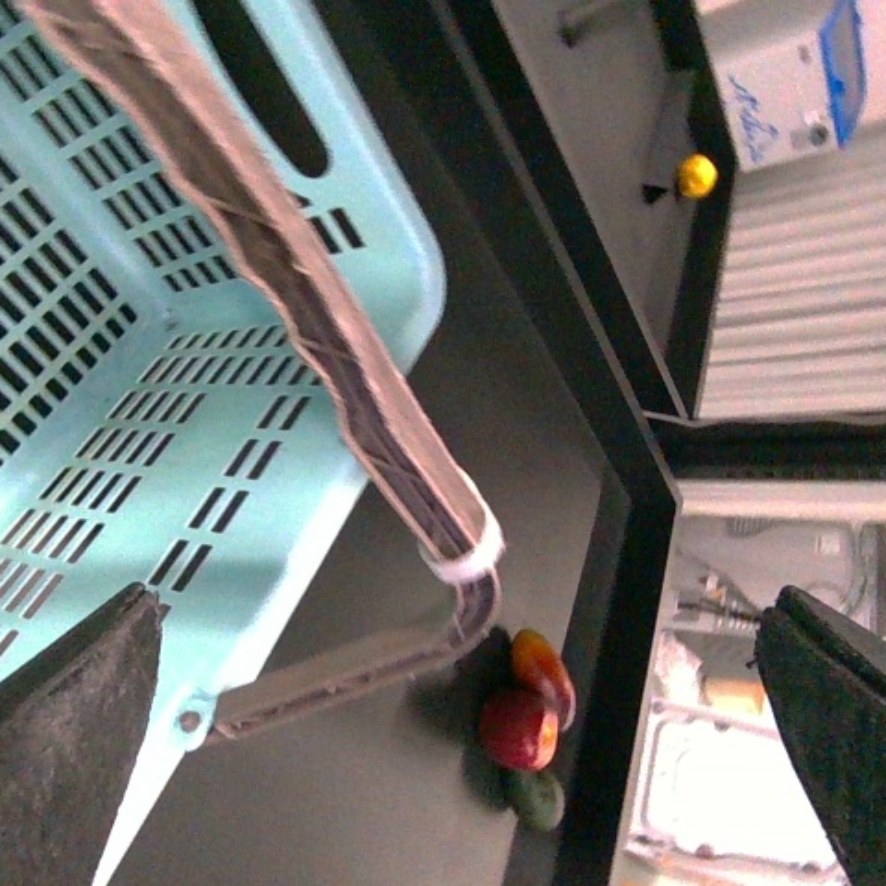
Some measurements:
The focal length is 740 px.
**Question:** How far forward is the basket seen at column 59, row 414, measured from the fingertips along where the gripper points (inches)? Tell me briefly.
**Answer:** Estimated 11.7 inches.

**Question:** Tell me if the basket is further right than the fingers.
**Answer:** No.

